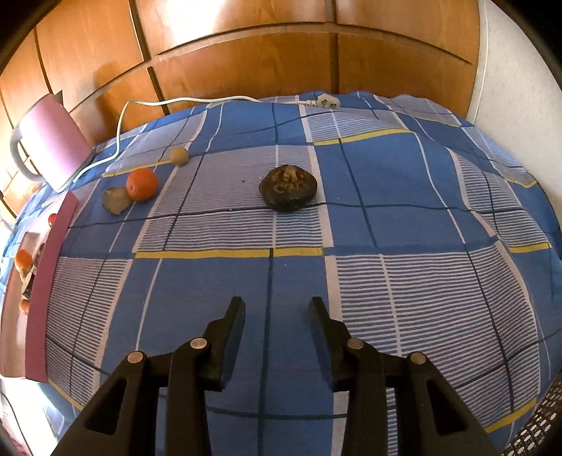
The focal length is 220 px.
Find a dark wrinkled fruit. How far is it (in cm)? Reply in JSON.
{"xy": [288, 188], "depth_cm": 16.5}
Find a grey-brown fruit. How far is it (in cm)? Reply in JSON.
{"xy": [116, 200], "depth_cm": 19.7}
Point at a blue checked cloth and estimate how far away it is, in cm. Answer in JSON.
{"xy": [351, 224], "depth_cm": 16.4}
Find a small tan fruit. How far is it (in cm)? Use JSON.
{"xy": [179, 156], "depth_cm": 23.8}
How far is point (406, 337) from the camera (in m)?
0.107
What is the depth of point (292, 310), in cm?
12.9
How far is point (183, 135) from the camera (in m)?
0.303
